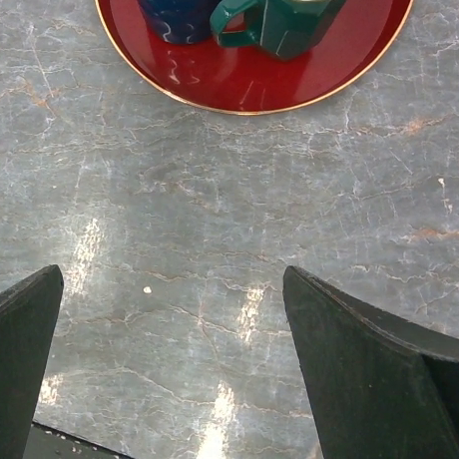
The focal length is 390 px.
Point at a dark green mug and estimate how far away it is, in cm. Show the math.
Pixel: (285, 15)
Endpoints: (211, 19), (332, 19)
Size in pixels = 332 - 211 = 121 px
Real size ~ 9.4 cm
Depth = focal length * real size / size in pixels = 390 * 9.4 / 121 = 30.3 cm
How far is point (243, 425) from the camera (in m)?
0.347
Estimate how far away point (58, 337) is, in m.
0.369
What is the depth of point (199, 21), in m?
0.341
